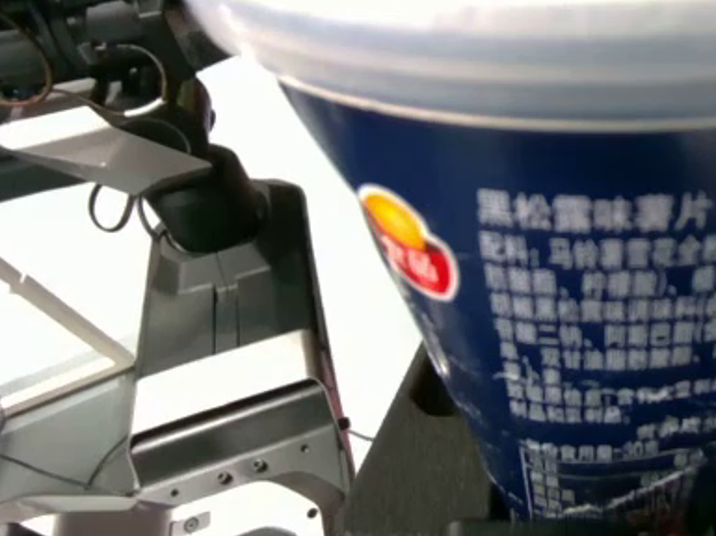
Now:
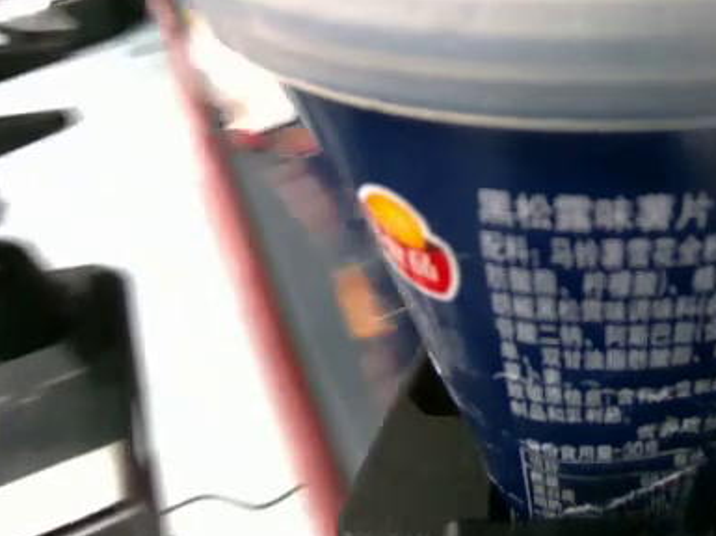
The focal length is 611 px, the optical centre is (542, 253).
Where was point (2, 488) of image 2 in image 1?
[211, 358]
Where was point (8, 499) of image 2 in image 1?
[216, 368]
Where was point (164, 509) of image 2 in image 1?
[341, 393]
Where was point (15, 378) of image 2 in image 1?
[219, 267]
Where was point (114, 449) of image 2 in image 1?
[301, 336]
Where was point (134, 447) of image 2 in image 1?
[319, 335]
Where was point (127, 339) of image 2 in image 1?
[306, 244]
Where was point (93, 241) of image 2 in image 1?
[272, 159]
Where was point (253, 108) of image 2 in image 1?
hidden
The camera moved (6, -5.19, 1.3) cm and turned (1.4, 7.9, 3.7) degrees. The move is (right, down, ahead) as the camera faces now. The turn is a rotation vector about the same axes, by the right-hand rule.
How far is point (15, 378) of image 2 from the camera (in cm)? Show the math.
Same point in image 1: (219, 267)
Lens distortion: small
With the camera's turn undone = (219, 267) rotated by (-1.4, -7.9, -3.7) degrees = (104, 309)
Disparity in x = 104 - 15 = 89 px
Pixels from centre = 104 - 542 = -438 px
Depth = (focal length * move right - pixels from centre * move ahead) / disparity = (611 * 6 - (-438) * 1.3) / 89 = (3666 - (-569.4)) / 89 = 4235.4 / 89 = 47.6 cm
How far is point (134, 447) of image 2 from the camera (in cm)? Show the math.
Same point in image 1: (319, 335)
Lens distortion: small
With the camera's turn undone = (319, 335) rotated by (-1.4, -7.9, -3.7) degrees = (224, 374)
Disparity in x = 224 - 134 = 90 px
Pixels from centre = 224 - 542 = -318 px
Depth = (focal length * move right - pixels from centre * move ahead) / disparity = (611 * 6 - (-318) * 1.3) / 90 = (3666 - (-413.4)) / 90 = 4079.4 / 90 = 45.3 cm
